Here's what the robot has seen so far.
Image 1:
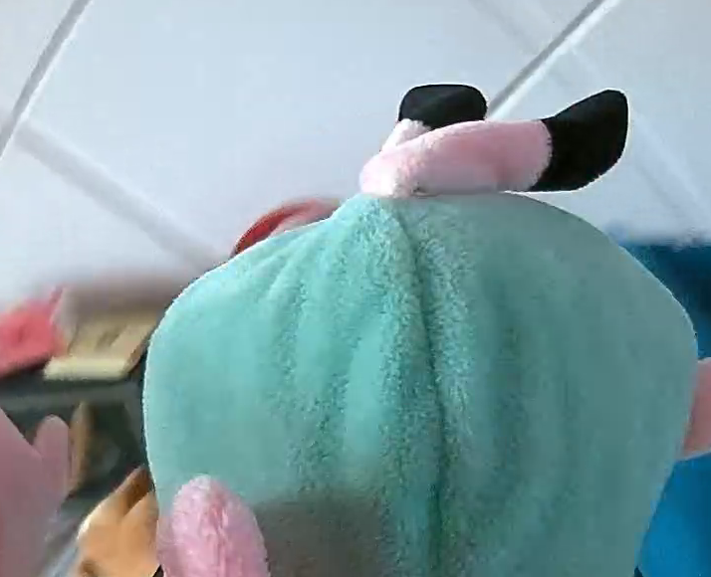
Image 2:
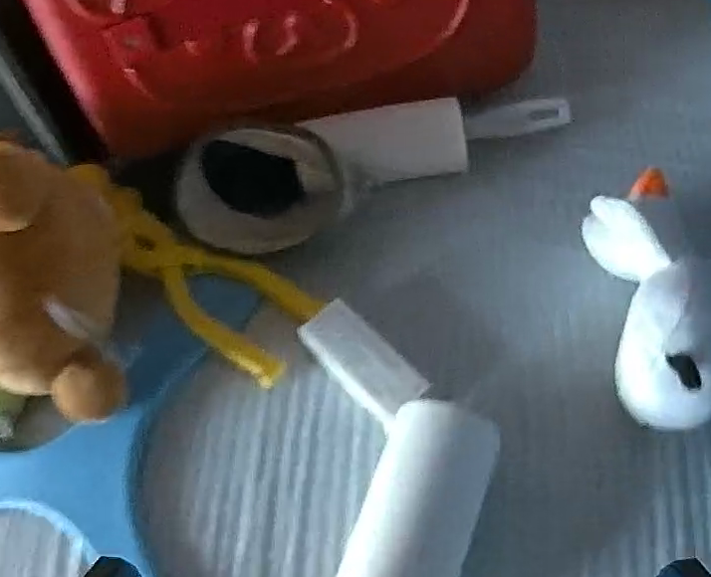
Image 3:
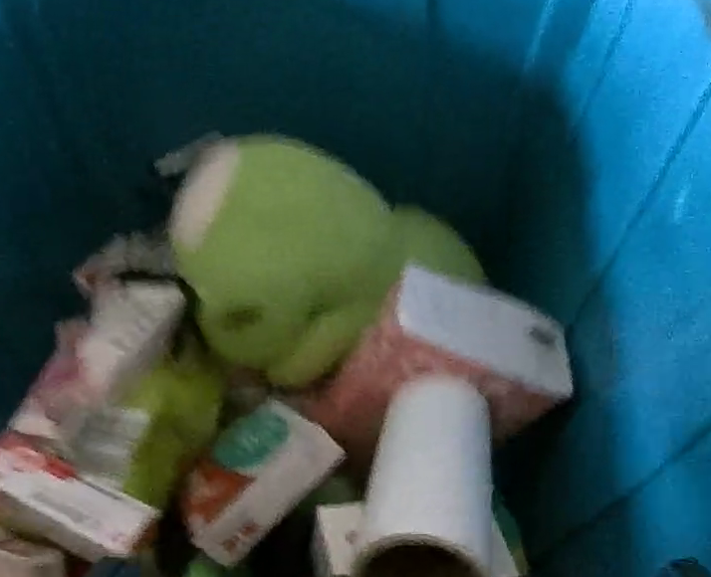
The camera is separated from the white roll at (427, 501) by 19.2 cm.
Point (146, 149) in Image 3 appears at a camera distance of 38.6 cm.
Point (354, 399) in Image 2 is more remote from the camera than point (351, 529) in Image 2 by 3.7 cm.
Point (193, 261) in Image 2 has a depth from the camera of 33.3 cm.
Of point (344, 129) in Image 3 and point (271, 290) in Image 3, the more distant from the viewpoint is point (344, 129) in Image 3.
